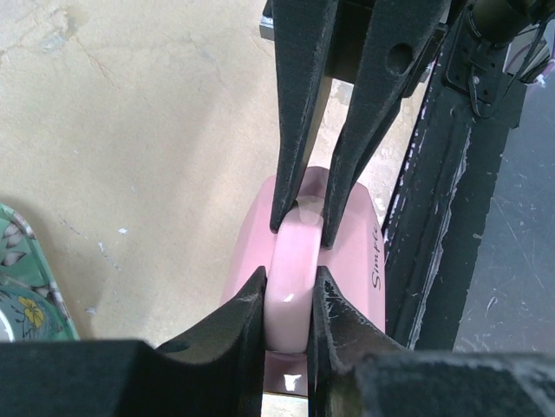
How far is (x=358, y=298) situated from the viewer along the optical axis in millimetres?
152

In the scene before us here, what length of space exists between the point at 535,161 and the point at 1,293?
52.6cm

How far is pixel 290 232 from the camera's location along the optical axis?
0.136 metres

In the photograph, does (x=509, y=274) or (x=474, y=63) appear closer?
(x=509, y=274)

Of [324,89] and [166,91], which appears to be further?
[166,91]

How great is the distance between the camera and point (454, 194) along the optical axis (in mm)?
398

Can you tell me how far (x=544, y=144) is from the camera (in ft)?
1.407

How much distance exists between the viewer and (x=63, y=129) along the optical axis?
349 mm

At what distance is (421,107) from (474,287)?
0.212 metres

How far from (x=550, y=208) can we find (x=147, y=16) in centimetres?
49.3

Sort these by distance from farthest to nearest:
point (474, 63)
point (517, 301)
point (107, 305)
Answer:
point (474, 63), point (517, 301), point (107, 305)

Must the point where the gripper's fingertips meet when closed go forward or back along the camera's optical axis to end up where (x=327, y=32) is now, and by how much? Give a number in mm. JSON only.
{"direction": "back", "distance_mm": 36}

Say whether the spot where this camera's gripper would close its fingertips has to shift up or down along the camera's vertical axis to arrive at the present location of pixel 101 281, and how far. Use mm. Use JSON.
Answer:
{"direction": "down", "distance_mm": 37}

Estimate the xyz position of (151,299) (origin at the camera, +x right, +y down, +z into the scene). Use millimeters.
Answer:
(-110, 80, 340)

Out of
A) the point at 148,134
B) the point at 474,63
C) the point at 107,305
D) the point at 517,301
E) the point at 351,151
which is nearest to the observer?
the point at 351,151

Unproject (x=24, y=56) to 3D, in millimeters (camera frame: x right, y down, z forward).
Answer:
(-222, -135, 353)

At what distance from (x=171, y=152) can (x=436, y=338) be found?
0.323m

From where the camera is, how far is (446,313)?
1.231 feet

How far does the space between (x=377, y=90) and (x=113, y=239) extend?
0.293 meters

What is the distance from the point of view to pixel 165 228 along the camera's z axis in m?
0.351

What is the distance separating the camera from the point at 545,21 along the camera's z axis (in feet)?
1.178

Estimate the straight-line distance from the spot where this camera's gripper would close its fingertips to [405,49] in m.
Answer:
0.089

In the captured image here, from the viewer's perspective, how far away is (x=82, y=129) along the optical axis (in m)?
0.352

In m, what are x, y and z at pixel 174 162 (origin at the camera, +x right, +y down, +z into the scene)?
(-0.095, -0.043, 0.361)

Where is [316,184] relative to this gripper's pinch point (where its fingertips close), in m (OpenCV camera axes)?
(0.010, -0.037, 0.016)

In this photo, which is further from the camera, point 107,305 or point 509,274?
point 509,274

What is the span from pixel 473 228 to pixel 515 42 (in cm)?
25.1
